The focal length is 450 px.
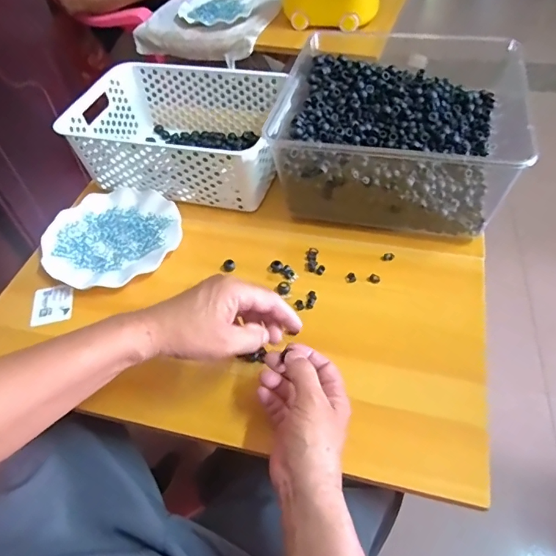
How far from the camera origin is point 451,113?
2.088 ft

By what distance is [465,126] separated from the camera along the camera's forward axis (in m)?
0.63

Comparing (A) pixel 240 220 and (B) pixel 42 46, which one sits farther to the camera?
(B) pixel 42 46

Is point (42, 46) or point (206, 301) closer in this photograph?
point (206, 301)

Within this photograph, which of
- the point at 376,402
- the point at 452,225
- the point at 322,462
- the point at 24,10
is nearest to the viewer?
the point at 322,462

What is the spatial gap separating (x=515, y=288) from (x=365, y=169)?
673 mm

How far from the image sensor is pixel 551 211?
1.36 m

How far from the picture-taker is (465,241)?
58.3 cm

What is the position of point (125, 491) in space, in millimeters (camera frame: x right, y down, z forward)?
(-167, 234, 487)

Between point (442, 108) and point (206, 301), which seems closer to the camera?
point (206, 301)

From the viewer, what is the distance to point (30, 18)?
933 mm

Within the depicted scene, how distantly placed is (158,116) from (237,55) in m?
0.34

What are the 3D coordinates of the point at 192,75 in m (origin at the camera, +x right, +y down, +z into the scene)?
(-0.137, -0.322, 0.717)

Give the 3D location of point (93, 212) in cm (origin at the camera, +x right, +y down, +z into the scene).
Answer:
(-26.7, -9.5, 65.1)

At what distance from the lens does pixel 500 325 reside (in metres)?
0.97

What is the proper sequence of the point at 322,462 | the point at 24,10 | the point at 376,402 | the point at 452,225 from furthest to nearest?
the point at 24,10
the point at 452,225
the point at 376,402
the point at 322,462

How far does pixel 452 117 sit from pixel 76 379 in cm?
58.1

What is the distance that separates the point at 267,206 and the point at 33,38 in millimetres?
708

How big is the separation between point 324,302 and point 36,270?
0.39 meters

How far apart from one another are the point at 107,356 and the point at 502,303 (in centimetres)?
91.1

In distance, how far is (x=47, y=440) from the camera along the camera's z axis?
0.51 meters

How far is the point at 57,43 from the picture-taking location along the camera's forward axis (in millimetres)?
1430

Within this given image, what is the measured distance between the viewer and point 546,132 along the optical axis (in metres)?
1.52
